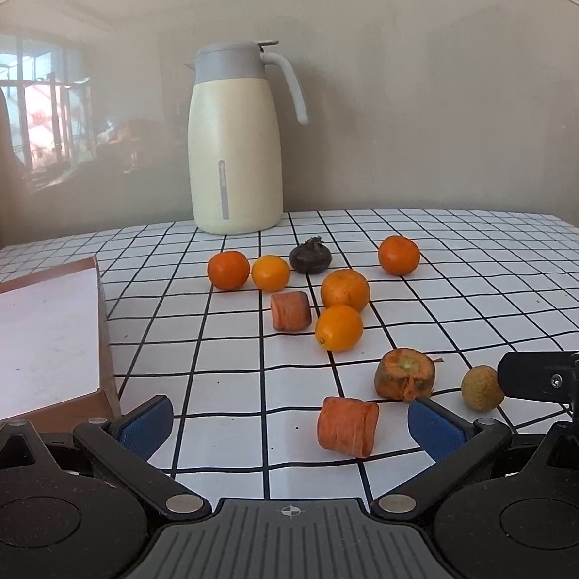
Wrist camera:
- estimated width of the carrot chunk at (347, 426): 29 millimeters.
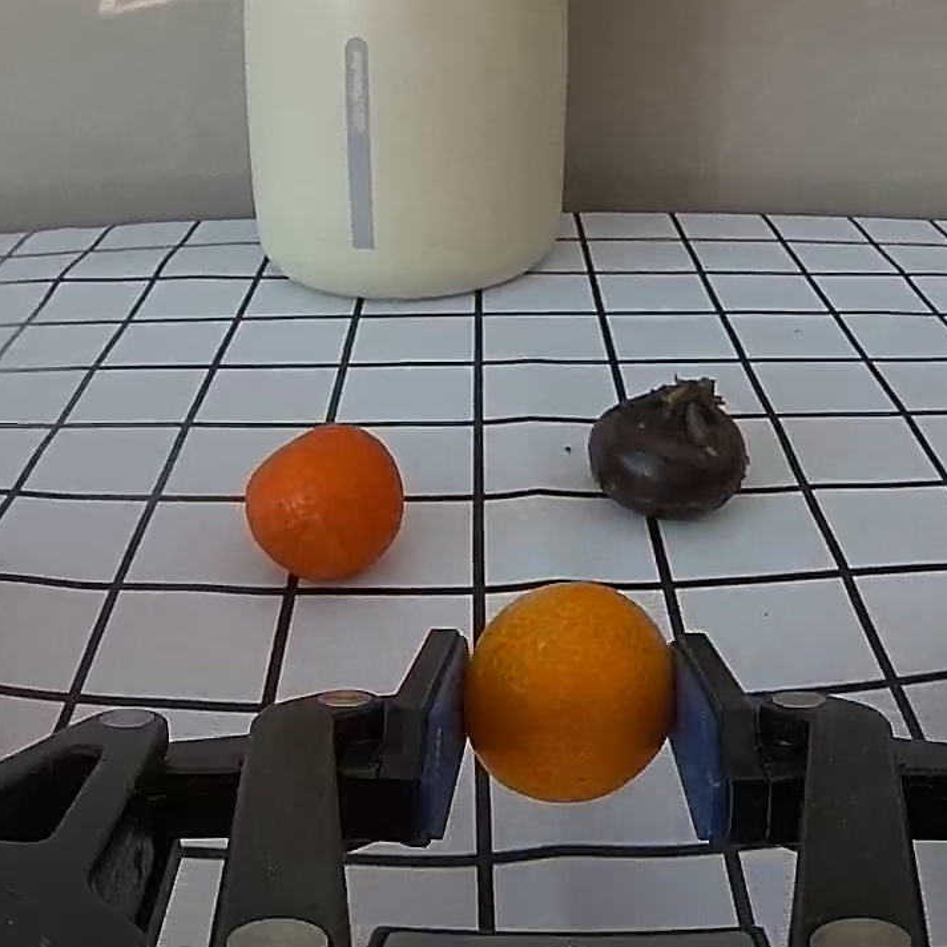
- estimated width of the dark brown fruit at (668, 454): 42 millimeters.
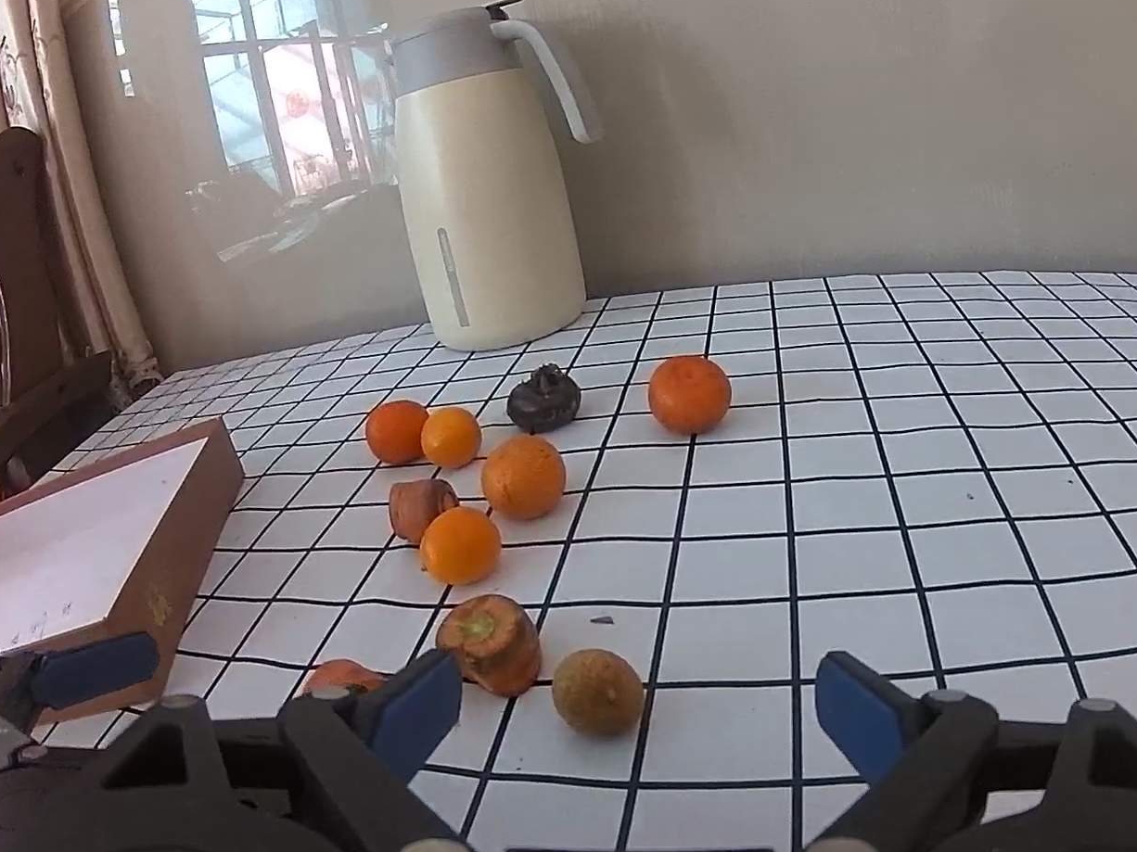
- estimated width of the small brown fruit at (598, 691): 28 millimeters.
